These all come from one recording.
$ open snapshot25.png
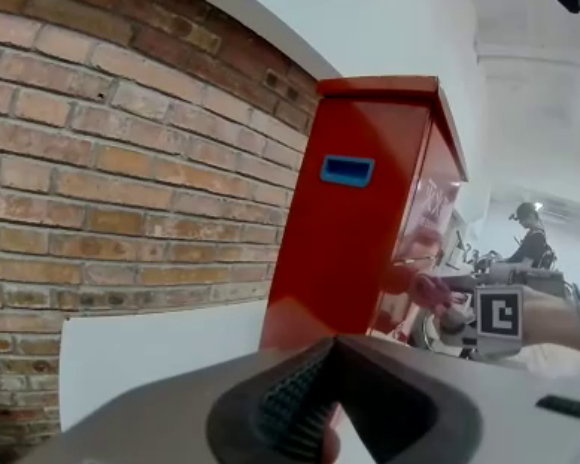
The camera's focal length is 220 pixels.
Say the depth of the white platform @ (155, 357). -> 15.6 inches
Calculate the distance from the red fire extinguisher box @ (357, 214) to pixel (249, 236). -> 16.4 inches
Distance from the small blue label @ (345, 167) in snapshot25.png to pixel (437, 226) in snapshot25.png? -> 8.5 inches
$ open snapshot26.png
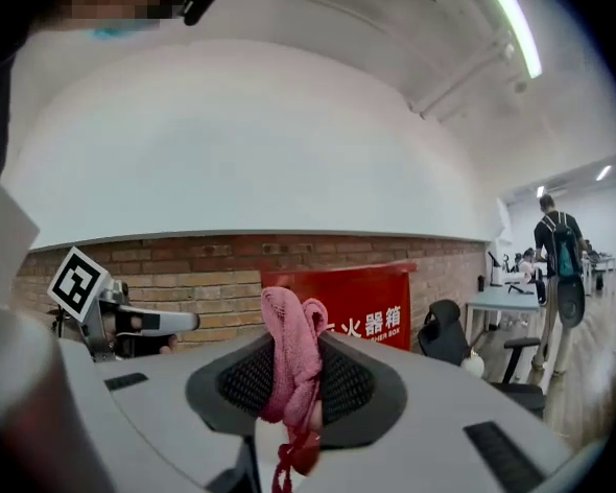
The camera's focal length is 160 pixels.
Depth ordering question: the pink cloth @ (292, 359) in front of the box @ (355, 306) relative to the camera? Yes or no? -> yes
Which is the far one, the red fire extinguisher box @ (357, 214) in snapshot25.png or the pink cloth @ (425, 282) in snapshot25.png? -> the pink cloth
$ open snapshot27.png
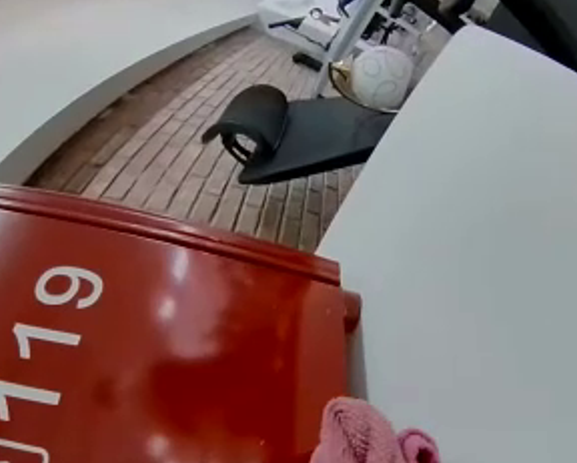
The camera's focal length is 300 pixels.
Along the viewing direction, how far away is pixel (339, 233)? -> 12.6 inches
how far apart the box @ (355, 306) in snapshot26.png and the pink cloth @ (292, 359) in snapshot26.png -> 9.0 inches
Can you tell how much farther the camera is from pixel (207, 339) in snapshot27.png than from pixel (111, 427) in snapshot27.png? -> 1.6 inches
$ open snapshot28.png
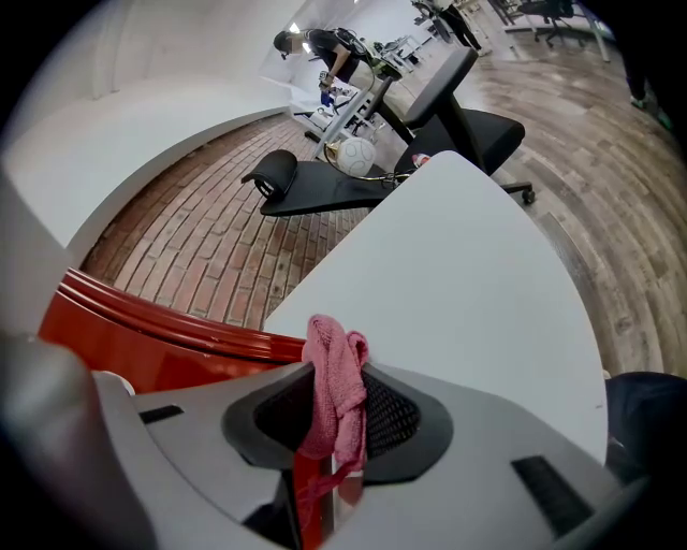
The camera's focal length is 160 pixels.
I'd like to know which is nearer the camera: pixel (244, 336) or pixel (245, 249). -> pixel (244, 336)
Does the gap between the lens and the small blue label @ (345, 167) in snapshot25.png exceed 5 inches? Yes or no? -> yes
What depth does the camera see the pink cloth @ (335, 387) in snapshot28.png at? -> 3.4 inches
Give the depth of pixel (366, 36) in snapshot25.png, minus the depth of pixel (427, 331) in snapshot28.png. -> 15.1 inches
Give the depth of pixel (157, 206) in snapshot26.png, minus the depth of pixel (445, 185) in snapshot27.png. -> 10.1 inches
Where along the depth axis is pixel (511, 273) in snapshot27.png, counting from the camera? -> 3.6 inches
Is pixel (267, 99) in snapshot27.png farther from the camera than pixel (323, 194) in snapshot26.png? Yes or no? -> yes
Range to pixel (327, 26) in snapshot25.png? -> 15.7 inches
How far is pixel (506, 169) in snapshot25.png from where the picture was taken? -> 83.9 inches
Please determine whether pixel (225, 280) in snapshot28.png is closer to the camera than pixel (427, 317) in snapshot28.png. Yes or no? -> no
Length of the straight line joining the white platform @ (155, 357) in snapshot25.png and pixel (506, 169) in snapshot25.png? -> 148.1 inches
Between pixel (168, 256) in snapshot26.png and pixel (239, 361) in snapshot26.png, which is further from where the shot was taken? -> pixel (168, 256) in snapshot26.png
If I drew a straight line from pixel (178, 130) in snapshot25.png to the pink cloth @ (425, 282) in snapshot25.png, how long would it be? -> 21.6 inches
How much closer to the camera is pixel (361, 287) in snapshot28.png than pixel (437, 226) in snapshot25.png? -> 7.7 inches
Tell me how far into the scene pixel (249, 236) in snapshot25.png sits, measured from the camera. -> 24.8 inches
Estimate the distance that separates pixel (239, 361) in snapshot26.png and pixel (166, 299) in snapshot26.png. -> 28.2 inches
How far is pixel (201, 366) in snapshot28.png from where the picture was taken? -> 3.2 inches
